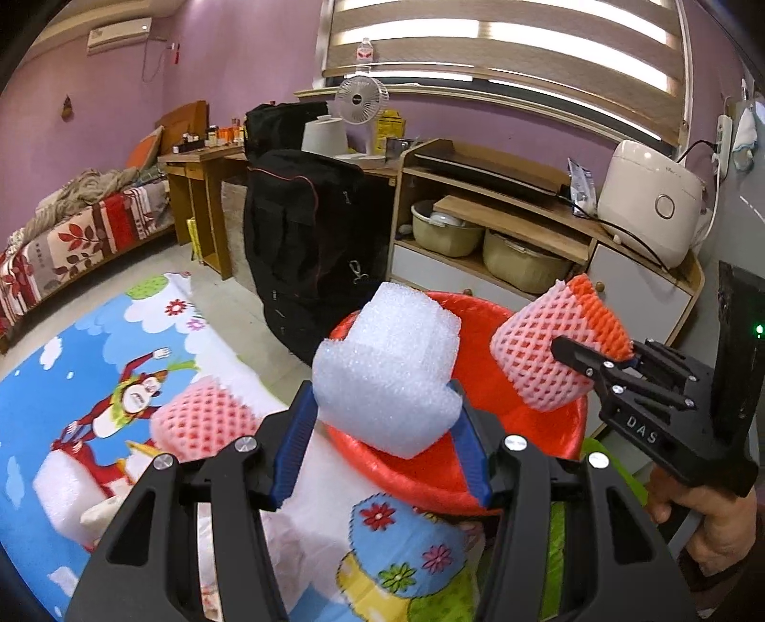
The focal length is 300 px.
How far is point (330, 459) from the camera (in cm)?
22.0
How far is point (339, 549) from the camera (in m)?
0.158
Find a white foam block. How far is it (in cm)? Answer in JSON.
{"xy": [387, 378], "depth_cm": 10.0}
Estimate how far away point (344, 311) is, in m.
0.894
